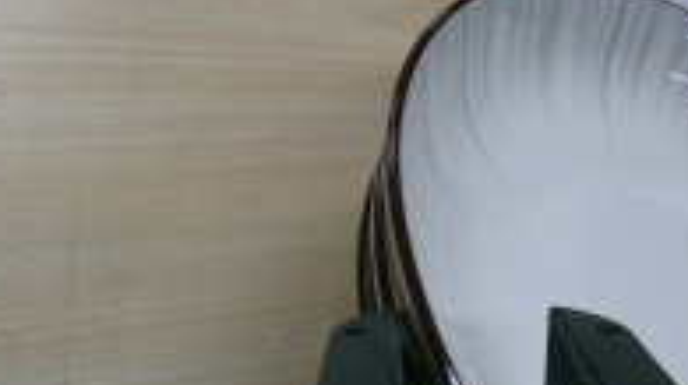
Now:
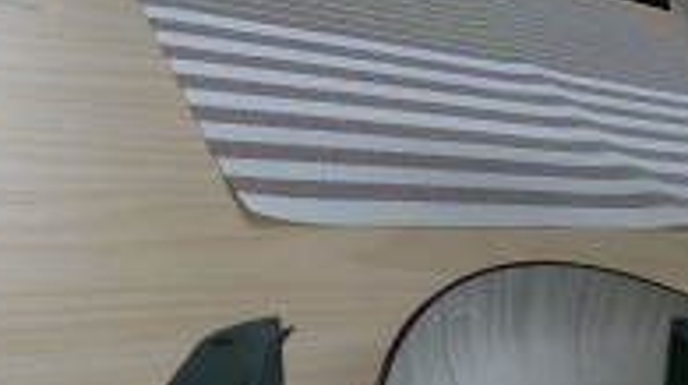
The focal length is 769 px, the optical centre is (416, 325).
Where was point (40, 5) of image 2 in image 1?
out of view
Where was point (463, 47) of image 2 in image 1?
out of view
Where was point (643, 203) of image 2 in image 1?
out of view
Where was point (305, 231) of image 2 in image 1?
out of view
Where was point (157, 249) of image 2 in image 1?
out of view
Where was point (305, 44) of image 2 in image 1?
out of view
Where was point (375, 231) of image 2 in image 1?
out of view
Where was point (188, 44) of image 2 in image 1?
out of view
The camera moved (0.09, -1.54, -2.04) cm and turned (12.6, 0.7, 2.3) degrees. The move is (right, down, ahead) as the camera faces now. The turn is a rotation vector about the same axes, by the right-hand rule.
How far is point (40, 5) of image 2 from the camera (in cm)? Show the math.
In image 1: out of view, so can't triangulate
Depth by eye ≈ 29.4 cm
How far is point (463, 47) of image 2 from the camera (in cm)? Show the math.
In image 1: out of view, so can't triangulate
Depth by eye ≈ 43.2 cm
